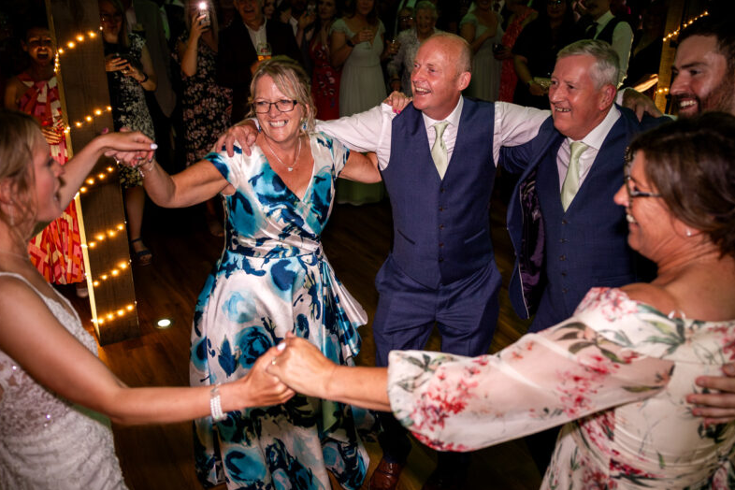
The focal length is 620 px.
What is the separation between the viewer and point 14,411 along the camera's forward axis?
1.39 meters

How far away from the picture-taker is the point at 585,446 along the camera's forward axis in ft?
4.37

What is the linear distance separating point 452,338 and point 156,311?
7.35 ft

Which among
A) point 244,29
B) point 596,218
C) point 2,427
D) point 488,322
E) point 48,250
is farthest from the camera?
point 244,29

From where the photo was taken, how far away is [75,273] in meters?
4.10

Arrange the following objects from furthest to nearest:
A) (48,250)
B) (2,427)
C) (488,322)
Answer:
(48,250), (488,322), (2,427)

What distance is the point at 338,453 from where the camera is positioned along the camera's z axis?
2527 millimetres

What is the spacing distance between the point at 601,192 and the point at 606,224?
0.11m

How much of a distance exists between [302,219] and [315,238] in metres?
0.11

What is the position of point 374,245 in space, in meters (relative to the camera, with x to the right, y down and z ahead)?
(0.06, 0.00, 4.94)

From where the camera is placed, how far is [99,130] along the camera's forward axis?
3165 mm

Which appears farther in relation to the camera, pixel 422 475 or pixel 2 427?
pixel 422 475

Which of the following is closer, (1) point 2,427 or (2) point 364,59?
(1) point 2,427

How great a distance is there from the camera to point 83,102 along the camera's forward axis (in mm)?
3101

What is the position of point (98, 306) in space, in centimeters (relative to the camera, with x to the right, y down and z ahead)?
(-150, 34, 351)

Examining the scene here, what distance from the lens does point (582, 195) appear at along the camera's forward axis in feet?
6.61

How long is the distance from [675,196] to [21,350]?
1.31m

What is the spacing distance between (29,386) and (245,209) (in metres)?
0.92

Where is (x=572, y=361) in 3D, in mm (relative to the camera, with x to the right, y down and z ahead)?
(361, 205, 1072)

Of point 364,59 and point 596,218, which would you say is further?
point 364,59

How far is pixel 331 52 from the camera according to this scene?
18.7ft

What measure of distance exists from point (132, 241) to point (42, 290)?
3.36 metres

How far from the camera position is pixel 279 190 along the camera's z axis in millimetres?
2128
